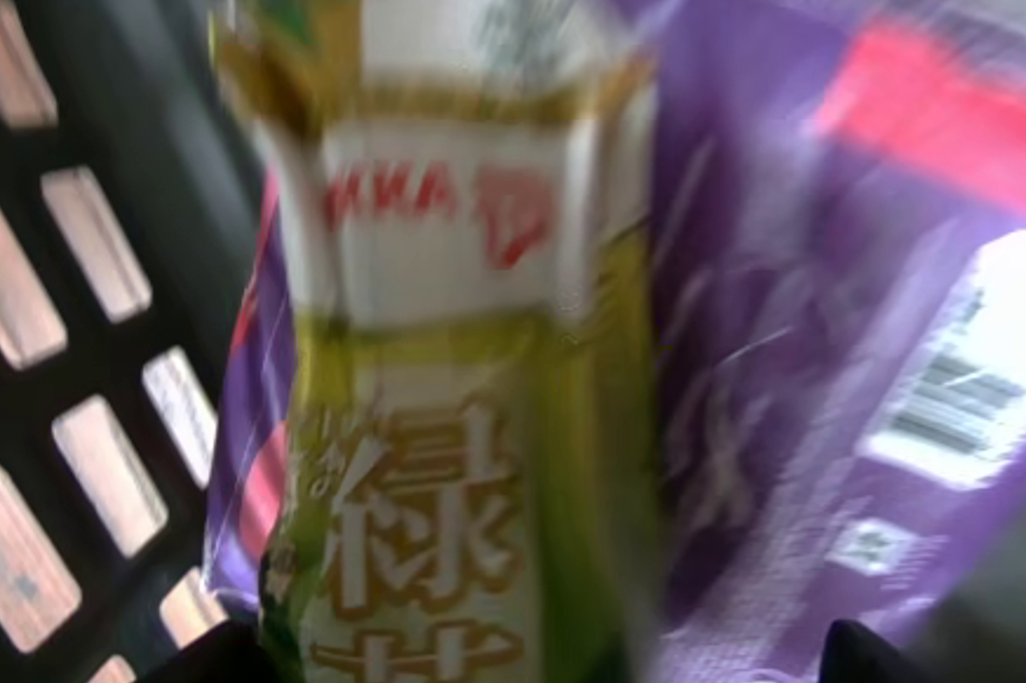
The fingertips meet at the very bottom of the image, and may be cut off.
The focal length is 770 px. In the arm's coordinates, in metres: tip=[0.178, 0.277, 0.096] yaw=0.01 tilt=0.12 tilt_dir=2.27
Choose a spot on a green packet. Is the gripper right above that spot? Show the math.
Green packet: pixel (442, 88)
Spot straight below the gripper: (519, 662)
Error right in the image ~ -0.009 m
Error up in the image ~ 0.066 m
Image right, in the arm's axes = (cos(yaw), sin(yaw)) = (cos(0.01), sin(0.01)) = (1.000, 0.010)
Image up, in the arm's axes = (-sin(yaw), cos(yaw)) = (-0.010, 1.000)
Move = error right * image right + error up * image up = -0.009 * (1.000, 0.010) + 0.066 * (-0.010, 1.000) = (-0.010, 0.066) m
Goal = tip + move = (0.178, 0.277) + (-0.010, 0.066) = (0.168, 0.343) m
Length of the move = sqrt((-0.010)**2 + 0.066**2) = 0.067 m
Lined up (within 0.02 m)? 0.067 >= 0.02, so no
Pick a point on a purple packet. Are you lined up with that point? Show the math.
Purple packet: pixel (959, 195)
Spot straight below the gripper: (519, 662)
Error right in the image ~ 0.052 m
Error up in the image ~ 0.055 m
Image right, in the arm's axes = (cos(yaw), sin(yaw)) = (cos(0.01), sin(0.01)) = (1.000, 0.010)
Image up, in the arm's axes = (-sin(yaw), cos(yaw)) = (-0.010, 1.000)
Move = error right * image right + error up * image up = 0.052 * (1.000, 0.010) + 0.055 * (-0.010, 1.000) = (0.051, 0.056) m
Goal = tip + move = (0.178, 0.277) + (0.051, 0.056) = (0.229, 0.333) m
Length of the move = sqrt(0.051**2 + 0.056**2) = 0.076 m
Lined up (within 0.02 m)? 0.076 >= 0.02, so no
